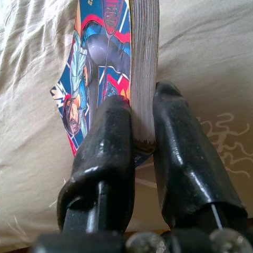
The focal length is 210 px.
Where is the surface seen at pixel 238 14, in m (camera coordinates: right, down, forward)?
(0.084, -0.084, 0.151)

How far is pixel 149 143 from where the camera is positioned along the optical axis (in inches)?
3.04

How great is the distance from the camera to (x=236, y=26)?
152mm

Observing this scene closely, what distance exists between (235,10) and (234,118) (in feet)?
0.267

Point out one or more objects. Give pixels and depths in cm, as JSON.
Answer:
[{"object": "comic book", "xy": [100, 68], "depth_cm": 15.6}]

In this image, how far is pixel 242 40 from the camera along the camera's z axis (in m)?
0.149

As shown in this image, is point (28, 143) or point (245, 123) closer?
point (245, 123)

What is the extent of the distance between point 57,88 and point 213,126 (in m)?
0.208

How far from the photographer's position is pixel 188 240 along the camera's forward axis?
0.174 feet

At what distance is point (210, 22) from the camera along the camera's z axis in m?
0.163

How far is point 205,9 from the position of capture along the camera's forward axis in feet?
0.545

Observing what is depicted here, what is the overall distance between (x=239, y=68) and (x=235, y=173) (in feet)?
0.253

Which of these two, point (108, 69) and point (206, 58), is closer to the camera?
point (108, 69)

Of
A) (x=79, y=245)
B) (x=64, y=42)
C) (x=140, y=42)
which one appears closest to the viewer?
(x=79, y=245)

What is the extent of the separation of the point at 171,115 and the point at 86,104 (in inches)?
5.82

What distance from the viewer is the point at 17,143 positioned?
0.329 m

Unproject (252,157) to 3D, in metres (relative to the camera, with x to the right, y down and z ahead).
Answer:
(0.090, 0.022, 0.145)

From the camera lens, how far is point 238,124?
0.150 metres
